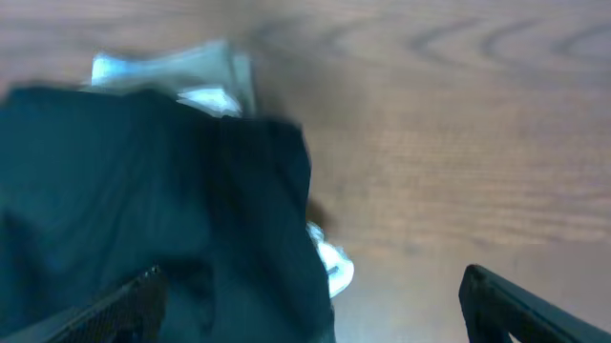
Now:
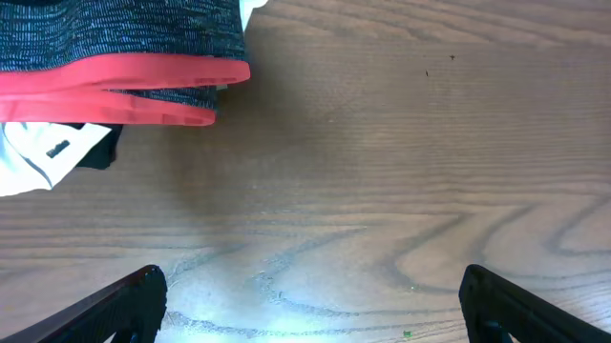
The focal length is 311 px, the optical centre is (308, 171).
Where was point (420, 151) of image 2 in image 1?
out of view
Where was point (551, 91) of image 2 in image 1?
out of view
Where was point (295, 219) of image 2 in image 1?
out of view
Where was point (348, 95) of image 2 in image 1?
[415, 310]
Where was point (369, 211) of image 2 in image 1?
out of view
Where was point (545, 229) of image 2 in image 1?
out of view
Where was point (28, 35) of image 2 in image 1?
out of view
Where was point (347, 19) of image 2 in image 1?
[415, 236]
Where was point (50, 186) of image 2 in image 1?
out of view
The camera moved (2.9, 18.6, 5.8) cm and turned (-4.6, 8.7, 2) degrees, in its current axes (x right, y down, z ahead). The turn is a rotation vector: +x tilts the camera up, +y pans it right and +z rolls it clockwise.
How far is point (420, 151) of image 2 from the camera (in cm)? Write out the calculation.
Same point in image 1: out of view, so can't triangulate
Depth by eye ≈ 29.9 cm
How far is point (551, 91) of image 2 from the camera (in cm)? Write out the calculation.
Same point in image 1: out of view, so can't triangulate
Depth by eye ≈ 34.7 cm
